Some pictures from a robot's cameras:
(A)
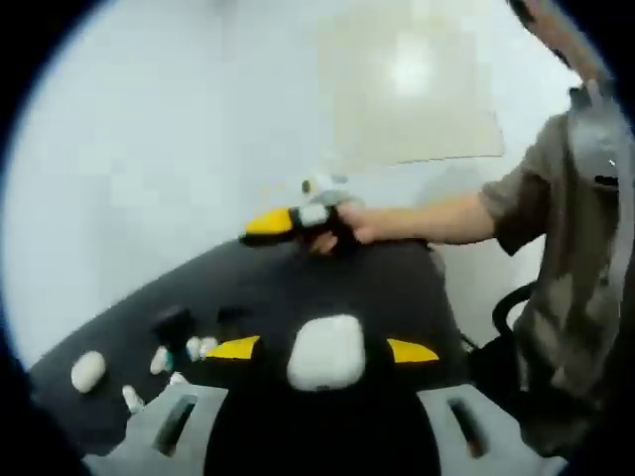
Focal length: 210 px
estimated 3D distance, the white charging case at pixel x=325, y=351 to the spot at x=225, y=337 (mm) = 116
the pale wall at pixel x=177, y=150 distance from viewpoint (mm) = 573
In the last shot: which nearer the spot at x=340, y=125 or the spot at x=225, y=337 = spot at x=225, y=337
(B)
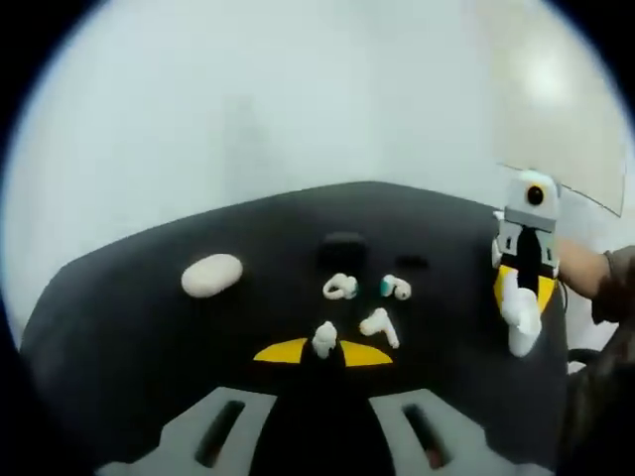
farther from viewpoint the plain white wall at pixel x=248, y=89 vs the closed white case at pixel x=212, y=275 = plain white wall
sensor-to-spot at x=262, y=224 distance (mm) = 350
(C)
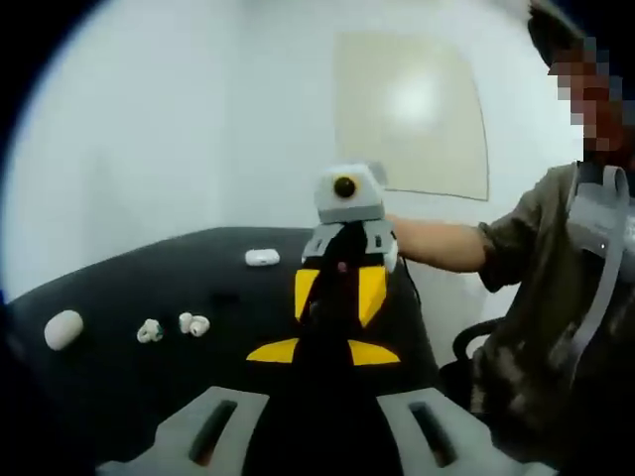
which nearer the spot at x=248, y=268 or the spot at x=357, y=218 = spot at x=357, y=218
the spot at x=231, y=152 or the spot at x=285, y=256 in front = spot at x=285, y=256
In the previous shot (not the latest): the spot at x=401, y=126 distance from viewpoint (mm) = 683
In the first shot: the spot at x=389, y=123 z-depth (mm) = 586
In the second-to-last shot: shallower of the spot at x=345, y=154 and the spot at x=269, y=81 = spot at x=269, y=81
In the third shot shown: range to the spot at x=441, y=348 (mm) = 722
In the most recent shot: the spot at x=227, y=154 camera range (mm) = 755
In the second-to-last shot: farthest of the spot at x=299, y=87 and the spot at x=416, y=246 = spot at x=299, y=87
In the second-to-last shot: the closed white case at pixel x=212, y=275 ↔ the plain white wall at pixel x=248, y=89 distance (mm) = 535
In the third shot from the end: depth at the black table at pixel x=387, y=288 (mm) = 200
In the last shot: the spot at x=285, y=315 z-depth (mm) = 190
